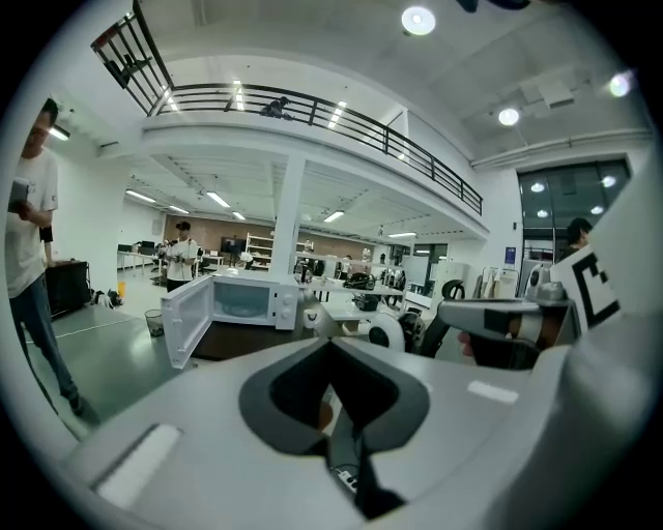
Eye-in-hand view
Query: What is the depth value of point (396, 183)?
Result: 6.8 feet
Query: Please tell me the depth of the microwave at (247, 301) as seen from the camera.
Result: 2.3 feet
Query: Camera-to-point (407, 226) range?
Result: 15.2 feet
